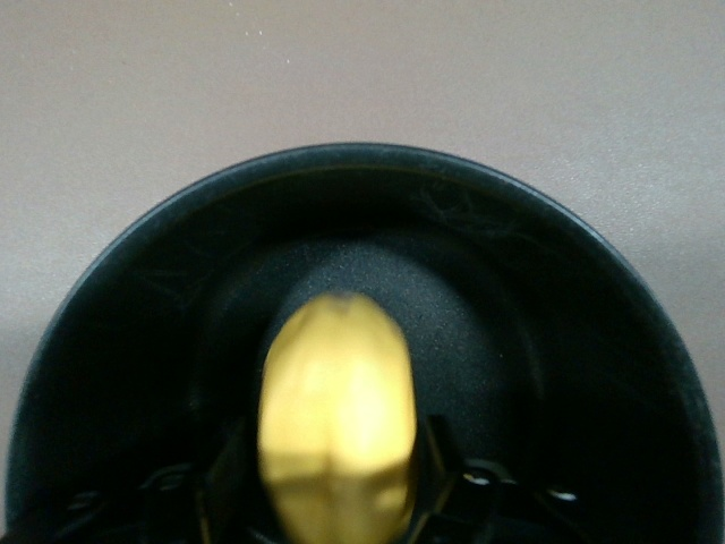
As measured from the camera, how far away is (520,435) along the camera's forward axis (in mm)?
180

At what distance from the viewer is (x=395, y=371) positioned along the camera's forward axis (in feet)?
0.44

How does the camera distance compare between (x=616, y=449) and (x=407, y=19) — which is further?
(x=407, y=19)

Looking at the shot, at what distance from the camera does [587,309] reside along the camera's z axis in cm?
13.2

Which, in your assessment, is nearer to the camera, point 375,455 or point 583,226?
point 583,226

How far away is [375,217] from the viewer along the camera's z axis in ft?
0.55

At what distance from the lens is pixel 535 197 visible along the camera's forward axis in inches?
3.86

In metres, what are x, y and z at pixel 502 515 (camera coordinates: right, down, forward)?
(0.032, 0.057, 0.102)

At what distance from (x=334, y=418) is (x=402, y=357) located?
29 millimetres

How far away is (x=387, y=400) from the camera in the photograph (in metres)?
0.13

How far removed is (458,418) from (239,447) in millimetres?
87

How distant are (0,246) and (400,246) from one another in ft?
0.58

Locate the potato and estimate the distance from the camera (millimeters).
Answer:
(334, 397), 127 millimeters

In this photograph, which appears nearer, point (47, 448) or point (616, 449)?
point (47, 448)

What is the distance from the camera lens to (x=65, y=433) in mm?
112

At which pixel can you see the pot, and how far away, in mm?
(521, 285), 167 mm

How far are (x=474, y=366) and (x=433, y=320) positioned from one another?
25mm

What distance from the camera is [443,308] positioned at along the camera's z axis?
180 millimetres

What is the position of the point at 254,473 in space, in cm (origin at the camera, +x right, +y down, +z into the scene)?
(-4.6, 8.2, 18.0)
